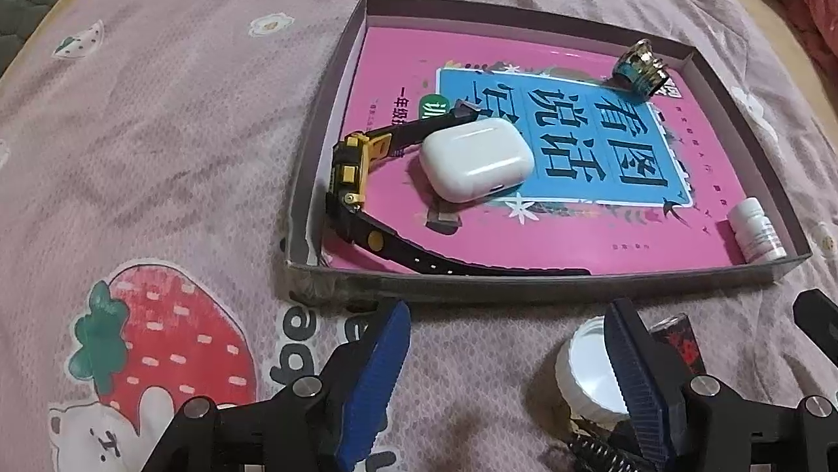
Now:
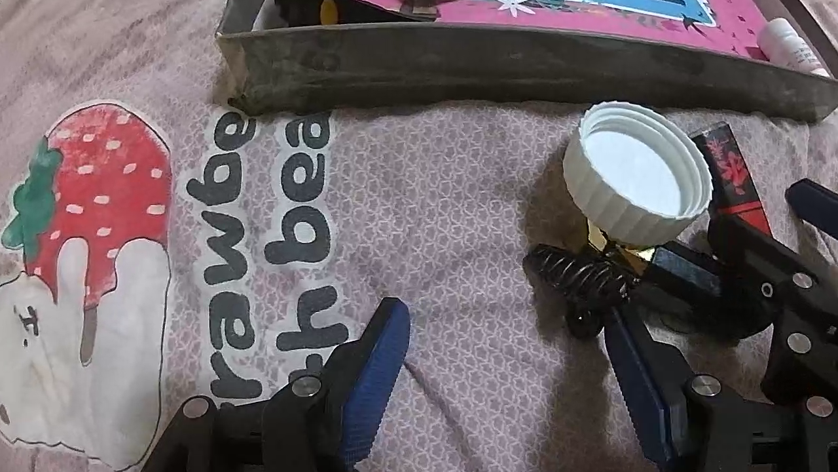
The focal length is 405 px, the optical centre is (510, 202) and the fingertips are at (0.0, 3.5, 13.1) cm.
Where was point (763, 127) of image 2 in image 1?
[719, 305]
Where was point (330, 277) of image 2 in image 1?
[390, 445]
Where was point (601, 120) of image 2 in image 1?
[587, 332]
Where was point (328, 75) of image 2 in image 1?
[378, 293]
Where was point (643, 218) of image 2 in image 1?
[609, 414]
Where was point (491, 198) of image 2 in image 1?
[501, 385]
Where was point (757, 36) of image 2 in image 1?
[728, 210]
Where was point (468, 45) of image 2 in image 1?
[489, 289]
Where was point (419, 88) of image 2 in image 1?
[449, 302]
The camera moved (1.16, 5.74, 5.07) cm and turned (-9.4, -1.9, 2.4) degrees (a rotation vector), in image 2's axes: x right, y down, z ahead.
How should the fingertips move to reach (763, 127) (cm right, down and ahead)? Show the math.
Same point in image 1: (719, 305)
Lens distortion: too large to triangulate
Depth by eye ≈ 16.7 cm
Right of the camera ≈ 12.3 cm
Down from the camera ≈ -3.7 cm
Offset = (right, down, depth) − fingertips = (12.3, -3.7, 16.7) − (0.0, 3.5, 13.1) = (12.3, -7.2, 3.6) cm
Between the fingers? no
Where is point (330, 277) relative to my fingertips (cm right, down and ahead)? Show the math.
Same point in image 1: (390, 445)
Lens distortion: too large to triangulate
Depth by eye ≈ 11.3 cm
Right of the camera ≈ -5.5 cm
Down from the camera ≈ 2.3 cm
Offset = (right, down, depth) − fingertips = (-5.5, 2.3, 11.3) − (0.0, 3.5, 13.1) = (-5.5, -1.2, -1.8) cm
Between the fingers? no
